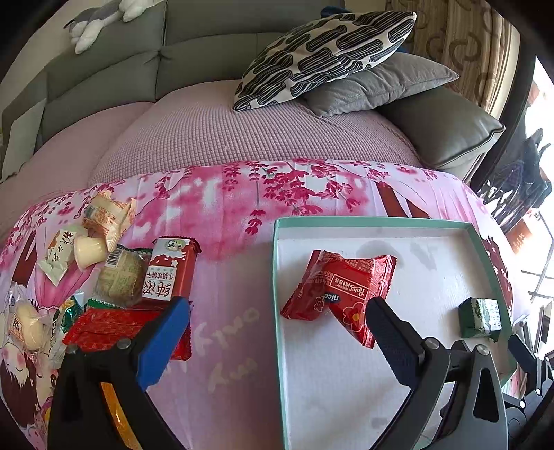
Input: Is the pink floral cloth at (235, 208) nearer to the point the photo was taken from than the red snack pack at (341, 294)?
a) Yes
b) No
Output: b) No
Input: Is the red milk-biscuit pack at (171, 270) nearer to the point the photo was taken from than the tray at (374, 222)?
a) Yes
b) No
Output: a) Yes
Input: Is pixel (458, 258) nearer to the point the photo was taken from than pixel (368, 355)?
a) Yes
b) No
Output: b) No
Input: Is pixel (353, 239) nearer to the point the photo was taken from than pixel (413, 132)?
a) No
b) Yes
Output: b) Yes
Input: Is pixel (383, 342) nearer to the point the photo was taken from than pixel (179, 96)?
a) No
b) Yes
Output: b) Yes
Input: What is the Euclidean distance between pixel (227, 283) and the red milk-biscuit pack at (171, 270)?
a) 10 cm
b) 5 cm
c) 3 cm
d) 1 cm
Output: b) 5 cm
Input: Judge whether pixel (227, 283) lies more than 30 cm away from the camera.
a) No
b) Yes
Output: a) No
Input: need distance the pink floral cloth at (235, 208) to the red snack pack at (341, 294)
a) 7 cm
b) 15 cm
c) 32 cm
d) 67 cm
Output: b) 15 cm
